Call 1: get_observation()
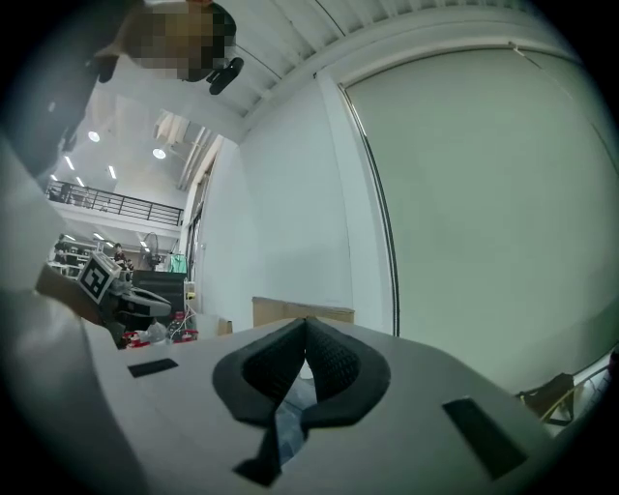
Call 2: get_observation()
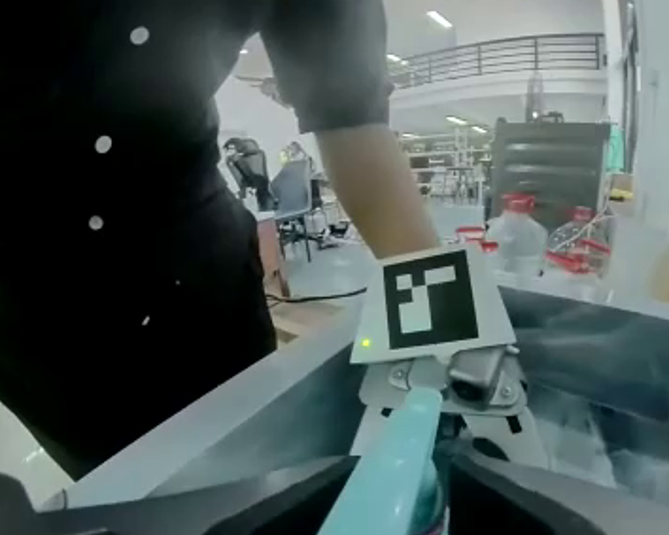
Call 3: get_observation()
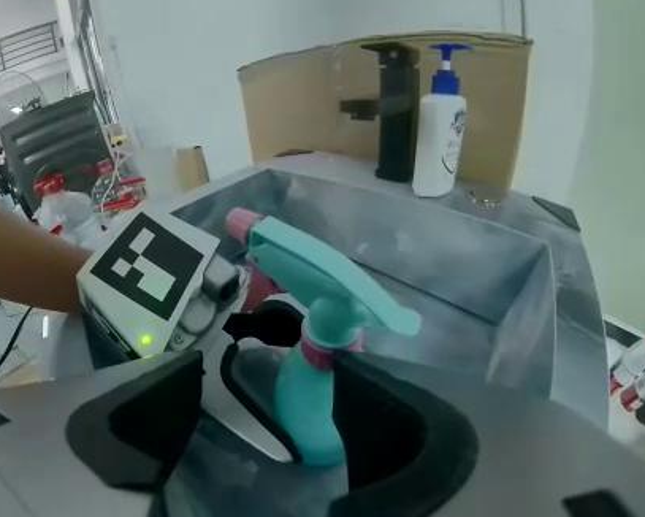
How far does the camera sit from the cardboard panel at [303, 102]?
Around 17.1 inches
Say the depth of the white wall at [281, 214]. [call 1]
Around 29.9 inches
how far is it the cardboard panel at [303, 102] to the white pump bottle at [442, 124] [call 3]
Around 12.7 inches
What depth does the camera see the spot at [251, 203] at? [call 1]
Around 38.6 inches
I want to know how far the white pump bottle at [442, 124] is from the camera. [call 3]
Around 8.7 inches
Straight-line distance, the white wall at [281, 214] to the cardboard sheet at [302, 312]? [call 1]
Around 19.5 inches
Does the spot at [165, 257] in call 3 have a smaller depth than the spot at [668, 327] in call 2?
Yes
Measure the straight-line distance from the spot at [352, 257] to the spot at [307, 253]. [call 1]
Around 8.4 inches
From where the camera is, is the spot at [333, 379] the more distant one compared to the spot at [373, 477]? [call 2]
Yes
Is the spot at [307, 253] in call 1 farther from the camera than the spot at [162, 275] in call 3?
Yes
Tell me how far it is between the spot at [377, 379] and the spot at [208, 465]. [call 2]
Around 4.9 inches
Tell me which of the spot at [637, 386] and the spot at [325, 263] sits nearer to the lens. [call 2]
The spot at [637, 386]
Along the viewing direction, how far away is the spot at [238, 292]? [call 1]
Around 37.3 inches
